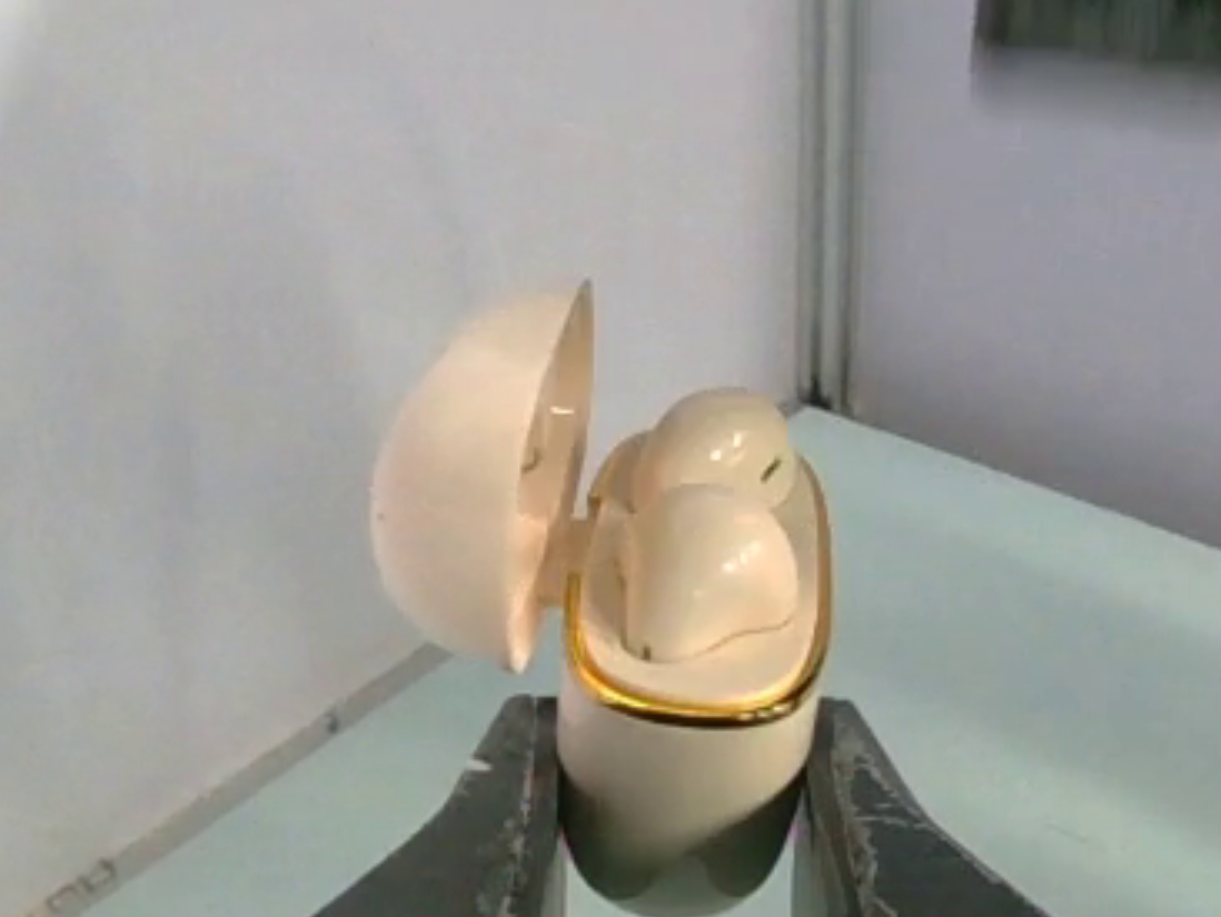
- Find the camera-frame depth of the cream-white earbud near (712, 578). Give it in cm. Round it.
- Roughly 12 centimeters.
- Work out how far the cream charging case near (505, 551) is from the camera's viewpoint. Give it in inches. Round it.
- Roughly 4 inches.
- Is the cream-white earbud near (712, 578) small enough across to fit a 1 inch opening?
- Yes.
